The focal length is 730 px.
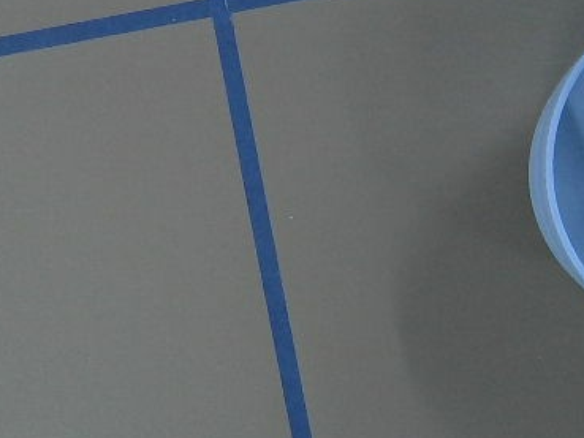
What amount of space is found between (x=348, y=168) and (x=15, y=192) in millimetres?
174

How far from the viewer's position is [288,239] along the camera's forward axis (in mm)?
383

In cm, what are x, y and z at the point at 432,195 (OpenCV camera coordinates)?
(7.2, -1.2, 39.0)

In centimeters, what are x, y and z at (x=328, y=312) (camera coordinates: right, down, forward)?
(1.8, 4.8, 38.5)

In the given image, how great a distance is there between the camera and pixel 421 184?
15.35 inches

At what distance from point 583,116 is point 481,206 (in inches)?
2.61

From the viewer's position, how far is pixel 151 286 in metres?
0.376

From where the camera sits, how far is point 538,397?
39.6cm

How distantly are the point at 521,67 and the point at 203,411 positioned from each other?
24.4 cm

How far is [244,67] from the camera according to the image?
1.248 ft

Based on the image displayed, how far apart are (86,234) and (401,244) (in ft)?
0.536

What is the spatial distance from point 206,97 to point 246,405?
6.35 inches

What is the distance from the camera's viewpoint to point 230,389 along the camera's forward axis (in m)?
0.380

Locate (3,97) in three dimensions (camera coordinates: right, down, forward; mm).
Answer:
(-149, -63, 368)

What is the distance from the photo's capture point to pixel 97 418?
1.226 feet

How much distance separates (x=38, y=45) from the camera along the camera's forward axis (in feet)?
1.213

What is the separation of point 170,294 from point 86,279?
4.4 cm

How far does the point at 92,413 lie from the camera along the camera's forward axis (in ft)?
1.225
